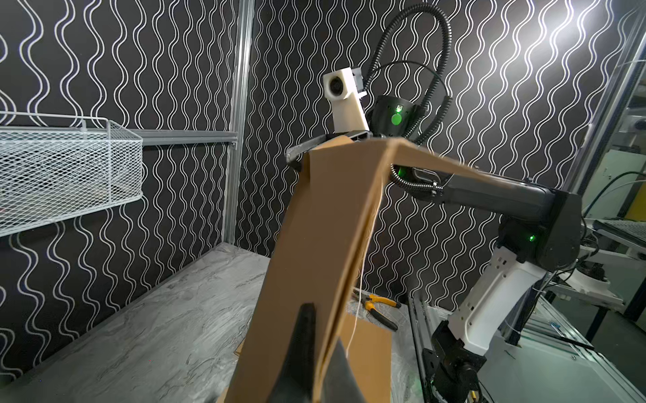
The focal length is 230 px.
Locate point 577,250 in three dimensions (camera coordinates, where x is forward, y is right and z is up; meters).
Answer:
(0.353, 0.406, -0.087)

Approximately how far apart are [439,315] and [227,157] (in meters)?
0.915

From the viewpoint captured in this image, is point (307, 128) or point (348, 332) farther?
point (307, 128)

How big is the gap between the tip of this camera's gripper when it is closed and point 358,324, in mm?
636

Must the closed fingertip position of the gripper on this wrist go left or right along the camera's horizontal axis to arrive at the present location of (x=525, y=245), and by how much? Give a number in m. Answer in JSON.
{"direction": "right", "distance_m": 0.352}

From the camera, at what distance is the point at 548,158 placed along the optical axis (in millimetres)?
603

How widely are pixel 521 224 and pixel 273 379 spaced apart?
47.2 centimetres

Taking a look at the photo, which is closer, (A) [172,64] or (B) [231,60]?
(A) [172,64]

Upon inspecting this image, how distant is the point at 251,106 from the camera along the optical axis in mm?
839

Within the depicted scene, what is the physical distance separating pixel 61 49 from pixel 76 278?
0.413 metres

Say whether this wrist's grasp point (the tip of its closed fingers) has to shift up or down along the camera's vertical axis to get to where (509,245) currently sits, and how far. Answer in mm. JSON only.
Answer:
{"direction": "down", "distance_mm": 43}

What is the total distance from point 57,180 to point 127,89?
0.279 metres

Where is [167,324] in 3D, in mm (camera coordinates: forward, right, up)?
(532, -356, -295)

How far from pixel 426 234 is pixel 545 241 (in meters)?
0.379

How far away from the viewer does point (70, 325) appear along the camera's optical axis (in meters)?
0.475

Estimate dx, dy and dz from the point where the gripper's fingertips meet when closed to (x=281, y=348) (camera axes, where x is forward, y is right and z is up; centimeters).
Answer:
(0.6, -1.7, -1.6)

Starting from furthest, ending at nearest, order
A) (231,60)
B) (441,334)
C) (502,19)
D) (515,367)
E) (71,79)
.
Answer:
1. (231,60)
2. (515,367)
3. (502,19)
4. (441,334)
5. (71,79)

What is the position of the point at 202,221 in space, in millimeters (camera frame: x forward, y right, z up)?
(813, -417, -104)

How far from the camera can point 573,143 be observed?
1.915 feet

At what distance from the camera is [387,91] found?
2.216 feet

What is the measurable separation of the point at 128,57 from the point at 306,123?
1.561 feet

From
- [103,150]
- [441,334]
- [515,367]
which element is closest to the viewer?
[103,150]

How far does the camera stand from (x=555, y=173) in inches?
23.88

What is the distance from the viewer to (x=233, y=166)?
88.8cm

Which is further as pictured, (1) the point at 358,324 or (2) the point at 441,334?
(1) the point at 358,324

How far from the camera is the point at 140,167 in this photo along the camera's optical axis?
40.9 cm

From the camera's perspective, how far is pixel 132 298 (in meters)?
0.604
